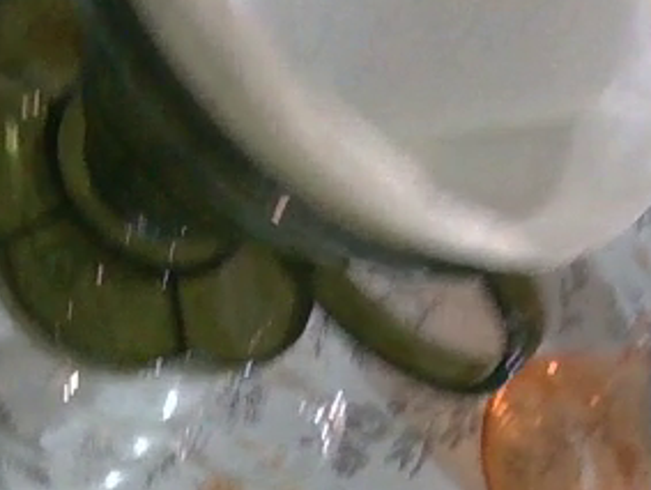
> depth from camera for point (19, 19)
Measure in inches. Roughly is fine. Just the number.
8
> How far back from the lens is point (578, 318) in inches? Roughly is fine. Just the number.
18
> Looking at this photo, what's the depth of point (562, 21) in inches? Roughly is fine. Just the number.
6
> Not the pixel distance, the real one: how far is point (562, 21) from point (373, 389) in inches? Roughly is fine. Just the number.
9
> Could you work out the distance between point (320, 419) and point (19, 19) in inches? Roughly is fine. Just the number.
7
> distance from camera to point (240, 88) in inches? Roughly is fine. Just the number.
4
